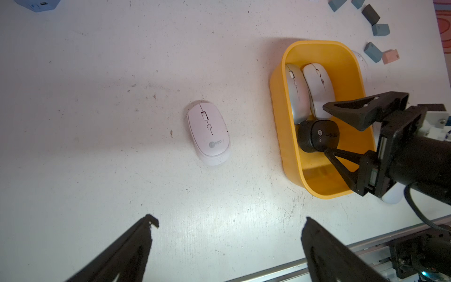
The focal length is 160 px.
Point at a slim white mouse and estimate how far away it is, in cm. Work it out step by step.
Pixel: (205, 120)
Edges: (193, 138), (226, 128)
Size in the image = √((226 - 193)² + (138 - 128)²) = 34 px
Physical size ≈ 5.6 cm
Depth = focal length × physical size / size in the image = 160 × 5.6 / 34 = 26.4 cm
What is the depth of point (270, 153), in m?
0.301
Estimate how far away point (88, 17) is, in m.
0.249
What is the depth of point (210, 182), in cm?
27.0
